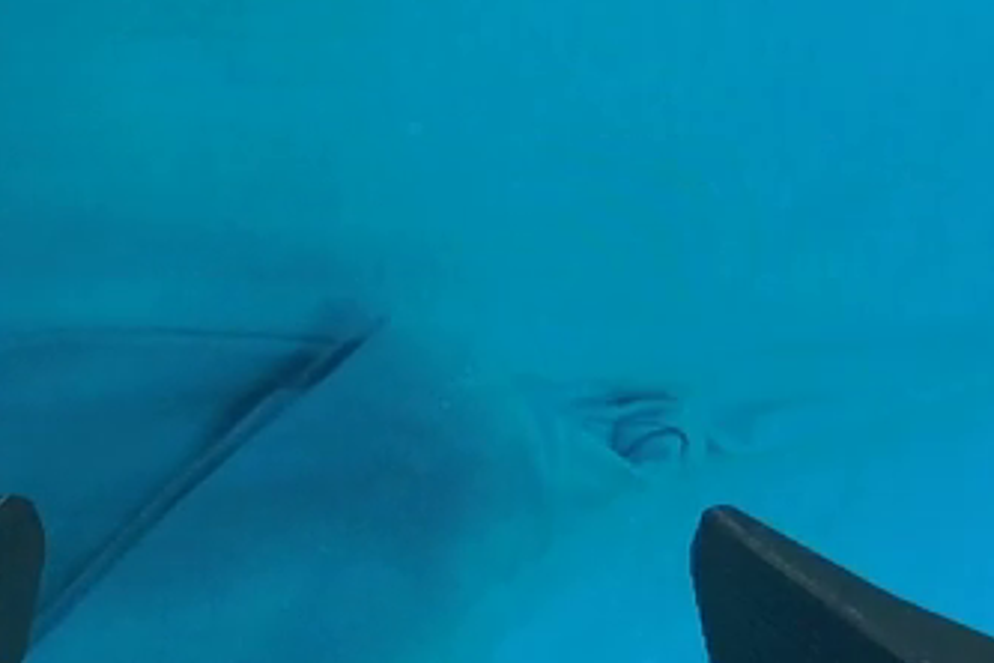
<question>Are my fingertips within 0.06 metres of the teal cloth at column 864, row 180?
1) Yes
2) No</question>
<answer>2) No</answer>
